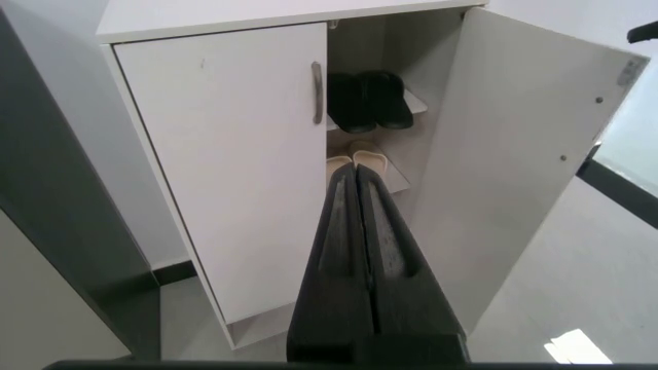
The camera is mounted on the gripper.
In the real scene, point (x=47, y=331) and point (x=68, y=66) are separated by 442 mm, point to point.
The z-distance from the camera to point (x=115, y=186) is 717 mm.
Of point (x=189, y=306) and point (x=47, y=331), the one in front from the camera's view is point (x=47, y=331).
The distance separating point (x=65, y=243) and point (x=218, y=336) is roughly 462 mm.
Of point (x=218, y=336) and point (x=65, y=243), the one sitting further away is point (x=218, y=336).
From the lens, point (x=68, y=66) is about 557 mm away.
The straight-line distance between point (x=115, y=186) and point (x=232, y=114) is 439 mm.
Measured from the camera, point (x=232, y=114) is 442 mm away.
